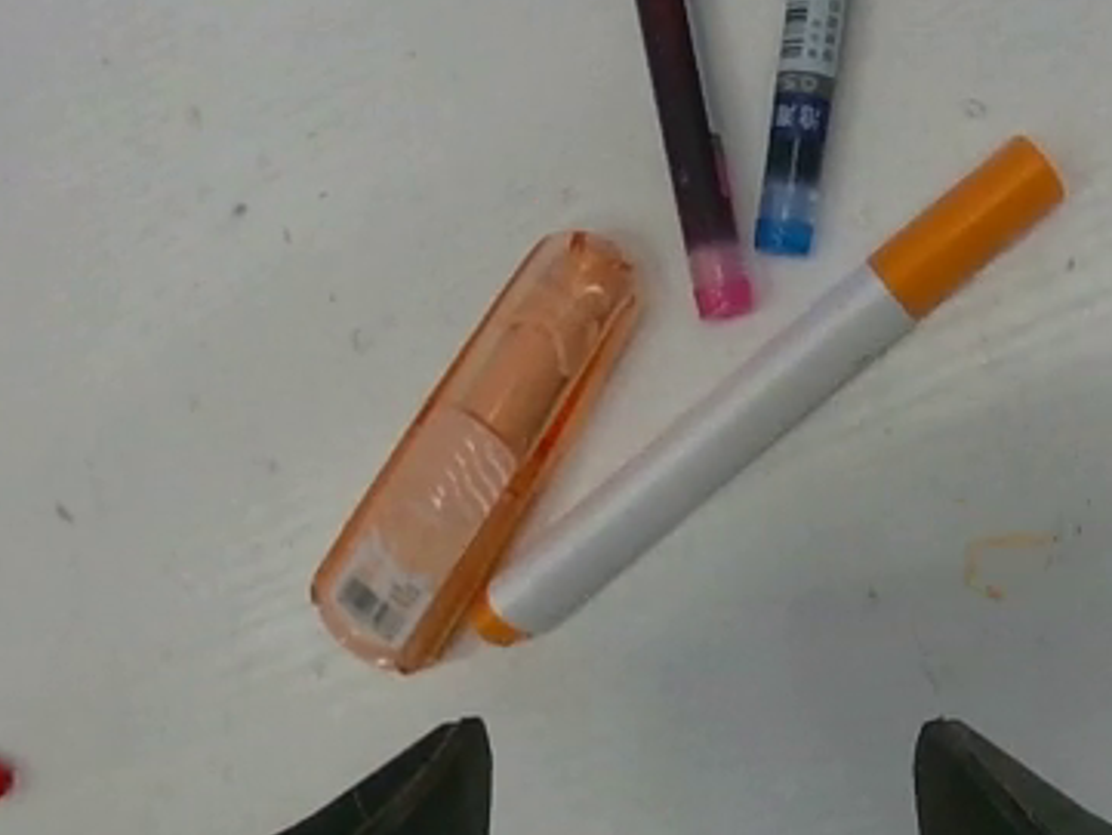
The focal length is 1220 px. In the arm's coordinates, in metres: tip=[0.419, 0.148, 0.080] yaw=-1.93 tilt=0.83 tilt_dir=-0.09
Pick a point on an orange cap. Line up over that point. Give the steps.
Orange cap: at (971, 220)
Spot straight below the gripper: (807, 640)
Error right in the image ≈ 0.028 m
Error up in the image ≈ 0.068 m
Image right, in the arm's axes = (cos(yaw), sin(yaw)) = (cos(-1.93), sin(-1.93)) = (-0.352, -0.936)
Image up, in the arm's axes = (-sin(yaw), cos(yaw)) = (0.936, -0.352)
Move = error right × image right + error up × image up = 0.028 × (-0.352, -0.936) + 0.068 × (0.936, -0.352) = (0.054, -0.050) m
Goal = tip + move = (0.419, 0.148) + (0.054, -0.050) = (0.473, 0.098) m
Length of the move = √(0.054² + (-0.050)²) = 0.074 m
Already lined up (within 0.02 m)? 0.074 ≥ 0.02, so no
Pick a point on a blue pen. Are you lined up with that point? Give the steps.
Blue pen: at (811, 26)
Spot straight below the gripper: (807, 640)
Error right in the image ≈ 0.002 m
Error up in the image ≈ 0.099 m
Image right, in the arm's axes = (cos(yaw), sin(yaw)) = (cos(-1.93), sin(-1.93)) = (-0.352, -0.936)
Image up, in the arm's axes = (-sin(yaw), cos(yaw)) = (0.936, -0.352)
Move = error right × image right + error up × image up = 0.002 × (-0.352, -0.936) + 0.099 × (0.936, -0.352) = (0.092, -0.037) m
Goal = tip + move = (0.419, 0.148) + (0.092, -0.037) = (0.511, 0.111) m
Length of the move = √(0.092² + (-0.037)²) = 0.099 m
Lined up (within 0.02 m)? 0.099 ≥ 0.02, so no
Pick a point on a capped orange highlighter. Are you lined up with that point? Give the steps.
Capped orange highlighter: at (478, 448)
Spot straight below the gripper: (807, 640)
Error right in the image ≈ -0.054 m
Error up in the image ≈ 0.033 m
Image right, in the arm's axes = (cos(yaw), sin(yaw)) = (cos(-1.93), sin(-1.93)) = (-0.352, -0.936)
Image up, in the arm's axes = (-sin(yaw), cos(yaw)) = (0.936, -0.352)
Move = error right × image right + error up × image up = -0.054 × (-0.352, -0.936) + 0.033 × (0.936, -0.352) = (0.050, 0.039) m
Goal = tip + move = (0.419, 0.148) + (0.050, 0.039) = (0.469, 0.187) m
Length of the move = √(0.050² + 0.039²) = 0.063 m
Lined up (within 0.02 m)? 0.063 ≥ 0.02, so no
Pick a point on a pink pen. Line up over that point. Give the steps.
Pink pen: at (673, 60)
Spot straight below the gripper: (807, 640)
Error right in the image ≈ -0.021 m
Error up in the image ≈ 0.096 m
Image right, in the arm's axes = (cos(yaw), sin(yaw)) = (cos(-1.93), sin(-1.93)) = (-0.352, -0.936)
Image up, in the arm's axes = (-sin(yaw), cos(yaw)) = (0.936, -0.352)
Move = error right × image right + error up × image up = -0.021 × (-0.352, -0.936) + 0.096 × (0.936, -0.352) = (0.097, -0.014) m
Goal = tip + move = (0.419, 0.148) + (0.097, -0.014) = (0.516, 0.134) m
Length of the move = √(0.097² + (-0.014)²) = 0.098 m
Already lined up (within 0.02 m)? 0.098 ≥ 0.02, so no
